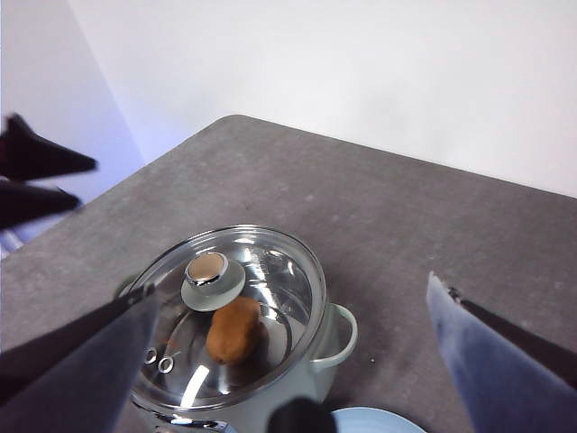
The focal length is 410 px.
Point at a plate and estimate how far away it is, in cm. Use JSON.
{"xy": [353, 419], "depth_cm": 45.0}
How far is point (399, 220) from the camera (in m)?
0.698
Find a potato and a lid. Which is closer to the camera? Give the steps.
Potato: pixel (233, 333), depth ≈ 46.5 cm
Lid: pixel (259, 263), depth ≈ 54.0 cm
Comparison: 46.5 < 54.0
Closer: potato
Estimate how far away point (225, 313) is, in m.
0.480
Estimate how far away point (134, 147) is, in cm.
159.6
